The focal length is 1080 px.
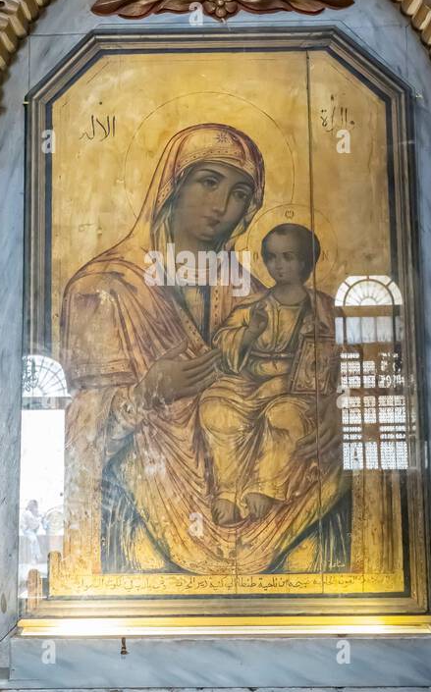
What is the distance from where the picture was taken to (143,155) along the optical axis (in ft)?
17.6

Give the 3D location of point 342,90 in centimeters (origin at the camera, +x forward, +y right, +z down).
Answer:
(538, 63, -127)

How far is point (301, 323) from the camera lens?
523 cm

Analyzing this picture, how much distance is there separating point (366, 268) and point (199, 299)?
2.70 feet

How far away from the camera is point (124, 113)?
5385 millimetres

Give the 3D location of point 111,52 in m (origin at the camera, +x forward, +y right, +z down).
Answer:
(5.43, -0.53, -1.48)

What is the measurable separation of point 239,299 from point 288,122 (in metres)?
0.93

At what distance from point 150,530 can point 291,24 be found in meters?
2.60

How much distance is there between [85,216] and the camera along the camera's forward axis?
5.33 meters

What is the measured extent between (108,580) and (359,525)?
3.95 feet

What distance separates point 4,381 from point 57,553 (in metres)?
0.86

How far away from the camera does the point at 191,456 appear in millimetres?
5156

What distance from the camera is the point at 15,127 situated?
541cm

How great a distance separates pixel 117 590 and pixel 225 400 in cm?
102

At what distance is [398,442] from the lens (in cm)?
515

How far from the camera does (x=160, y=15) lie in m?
5.46

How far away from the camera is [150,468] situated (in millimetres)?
5154

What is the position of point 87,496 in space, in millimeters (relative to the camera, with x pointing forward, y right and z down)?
(5149, -606, 711)
